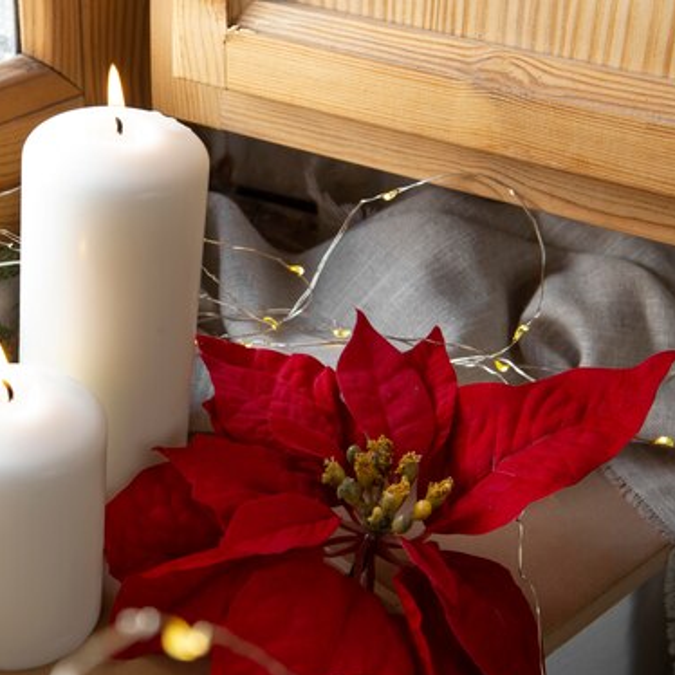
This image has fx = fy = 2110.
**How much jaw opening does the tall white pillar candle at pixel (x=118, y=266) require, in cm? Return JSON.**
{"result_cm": 6.6}

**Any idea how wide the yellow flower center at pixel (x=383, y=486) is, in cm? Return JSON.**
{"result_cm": 4.4}

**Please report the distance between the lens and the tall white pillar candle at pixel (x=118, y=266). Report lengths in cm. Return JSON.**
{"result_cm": 77.7}

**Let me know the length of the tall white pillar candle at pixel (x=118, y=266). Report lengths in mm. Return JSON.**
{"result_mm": 137}

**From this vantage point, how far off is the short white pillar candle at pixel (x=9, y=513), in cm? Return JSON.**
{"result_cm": 72.1}

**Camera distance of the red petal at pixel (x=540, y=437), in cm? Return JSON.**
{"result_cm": 76.9}

